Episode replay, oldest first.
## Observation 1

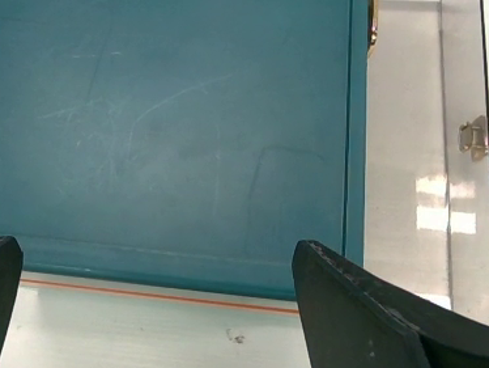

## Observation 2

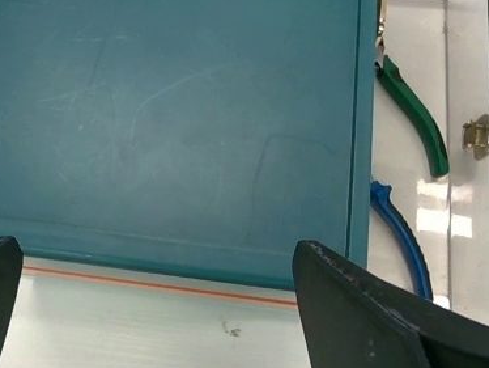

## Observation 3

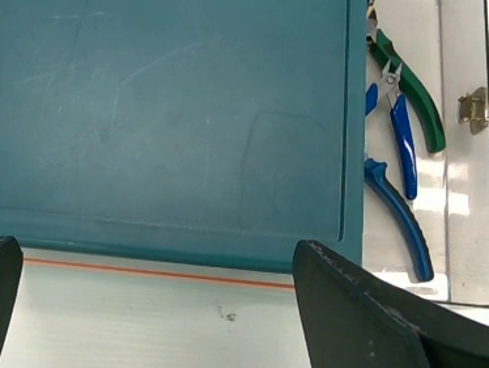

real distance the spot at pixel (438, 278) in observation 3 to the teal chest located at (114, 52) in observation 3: 13 inches.
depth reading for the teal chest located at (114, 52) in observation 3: 9 inches.
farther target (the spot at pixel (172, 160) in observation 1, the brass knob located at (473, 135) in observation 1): The brass knob located at (473, 135) in observation 1.
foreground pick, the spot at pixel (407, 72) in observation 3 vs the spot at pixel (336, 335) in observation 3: The spot at pixel (336, 335) in observation 3.
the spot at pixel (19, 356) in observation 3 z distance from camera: 16 inches.
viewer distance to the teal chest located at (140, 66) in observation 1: 10 inches.
